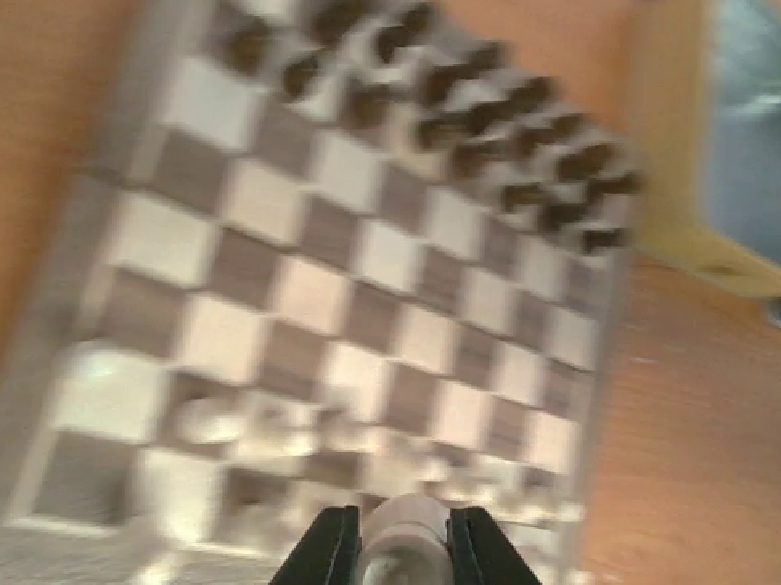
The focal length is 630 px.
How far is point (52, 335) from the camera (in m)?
0.211
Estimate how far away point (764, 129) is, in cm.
51.5
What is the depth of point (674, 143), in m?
0.386
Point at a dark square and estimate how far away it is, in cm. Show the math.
Pixel: (85, 482)
Edges: (77, 521), (92, 438)
Size in the image = √((92 - 77)² + (521 - 438)²) = 84 px
Real size ≈ 2.9 cm
Distance from the camera = focal length · real size / size in the image = 630 · 2.9 / 84 = 21.8 cm
